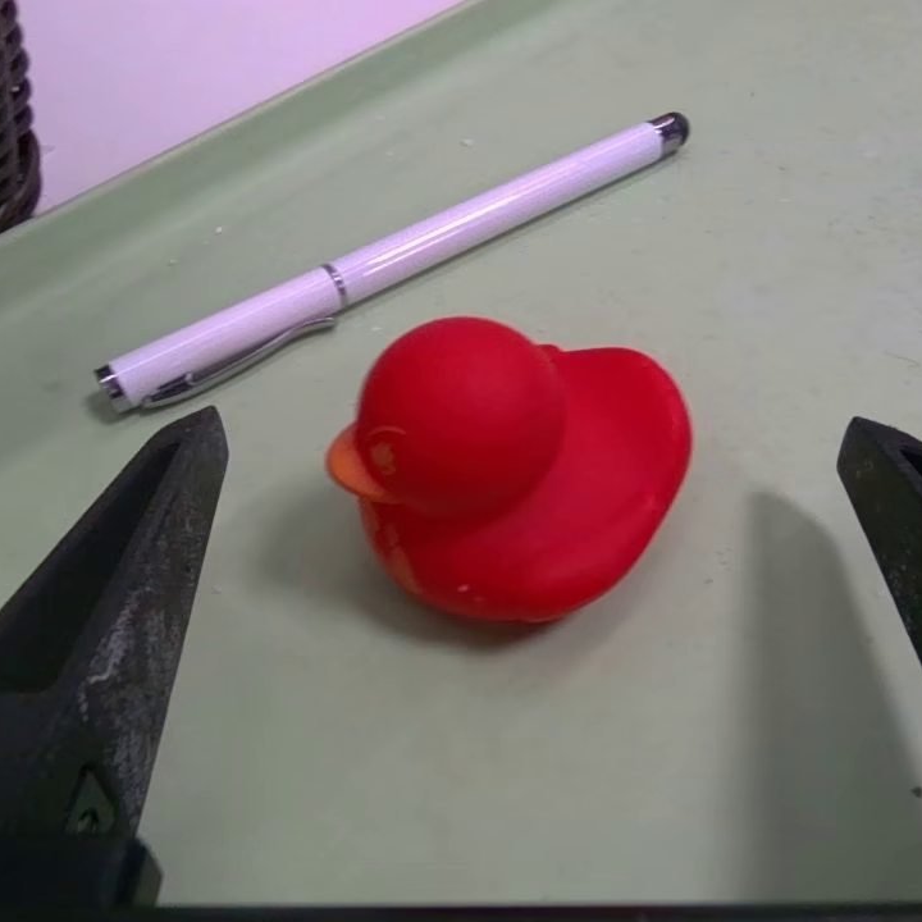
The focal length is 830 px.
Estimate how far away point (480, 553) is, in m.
0.121
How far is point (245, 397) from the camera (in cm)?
15.8
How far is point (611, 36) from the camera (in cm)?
19.9
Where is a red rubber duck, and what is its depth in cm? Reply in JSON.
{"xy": [555, 465], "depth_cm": 12.4}
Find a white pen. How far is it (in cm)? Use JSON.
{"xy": [191, 360], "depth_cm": 15.1}
